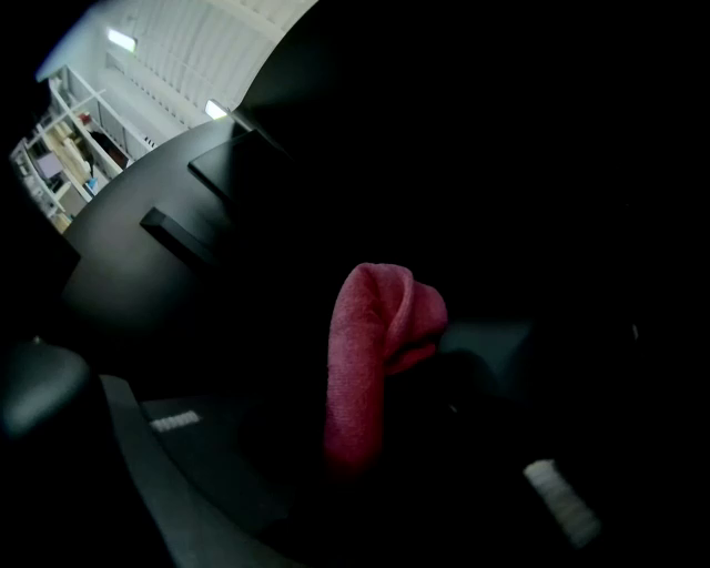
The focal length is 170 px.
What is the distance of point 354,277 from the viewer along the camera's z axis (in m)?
0.088

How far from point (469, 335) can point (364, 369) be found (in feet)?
0.419

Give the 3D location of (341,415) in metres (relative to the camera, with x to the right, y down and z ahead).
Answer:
(-0.006, 0.051, 0.056)

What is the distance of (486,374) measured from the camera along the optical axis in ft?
0.367

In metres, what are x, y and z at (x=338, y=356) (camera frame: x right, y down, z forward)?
(-0.008, 0.032, 0.071)

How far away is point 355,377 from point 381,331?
25 mm

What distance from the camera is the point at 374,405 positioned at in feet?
0.196

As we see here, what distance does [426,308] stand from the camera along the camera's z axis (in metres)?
0.095

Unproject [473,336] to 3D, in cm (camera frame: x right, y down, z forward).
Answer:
(11.1, 4.8, 13.6)

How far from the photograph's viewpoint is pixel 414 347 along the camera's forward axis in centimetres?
9.4

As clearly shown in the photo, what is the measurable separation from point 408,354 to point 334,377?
0.156 feet

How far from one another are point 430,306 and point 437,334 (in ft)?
0.065

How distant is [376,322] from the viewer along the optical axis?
80mm

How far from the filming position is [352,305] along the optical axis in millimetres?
80

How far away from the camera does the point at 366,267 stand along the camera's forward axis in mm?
93

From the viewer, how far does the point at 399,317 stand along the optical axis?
8.5 centimetres
